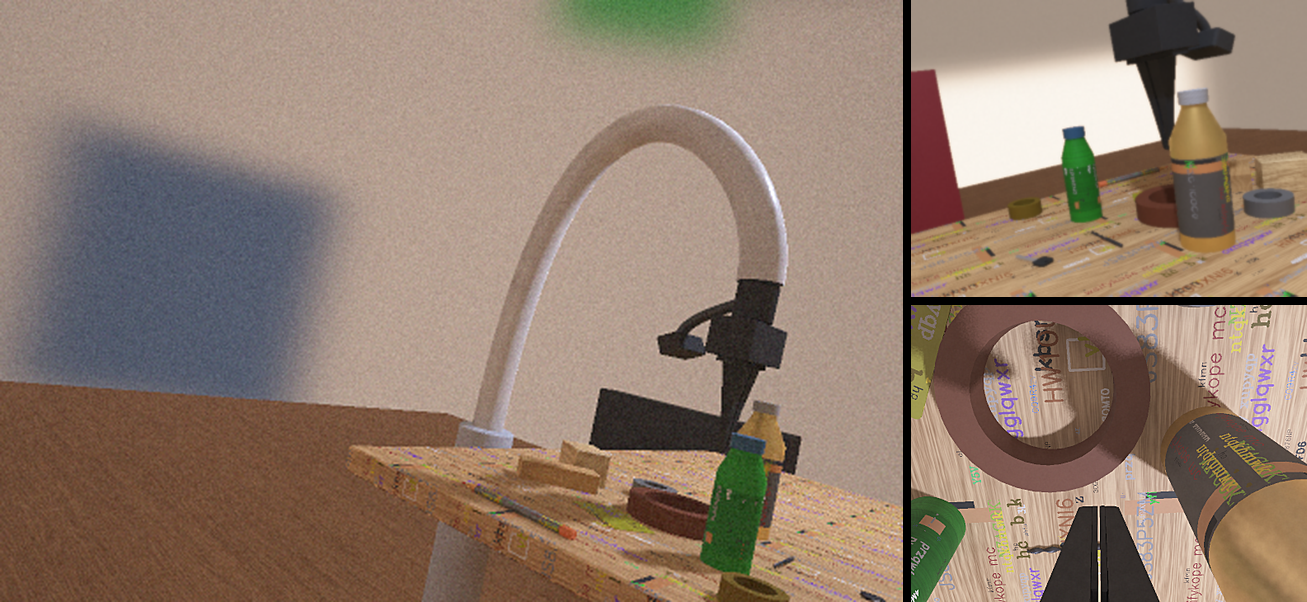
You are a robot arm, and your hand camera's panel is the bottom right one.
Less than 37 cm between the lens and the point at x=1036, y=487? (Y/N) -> Y.
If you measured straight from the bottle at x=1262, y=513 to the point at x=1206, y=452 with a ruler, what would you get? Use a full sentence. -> The straight-line distance between the bottle at x=1262, y=513 and the point at x=1206, y=452 is 5 cm.
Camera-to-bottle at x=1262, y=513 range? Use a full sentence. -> The distance between the lens and the bottle at x=1262, y=513 is 11 cm.
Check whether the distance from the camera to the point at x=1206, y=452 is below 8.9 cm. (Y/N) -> N.
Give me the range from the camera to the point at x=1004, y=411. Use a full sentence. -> The point at x=1004, y=411 appears at a camera distance of 19 cm.
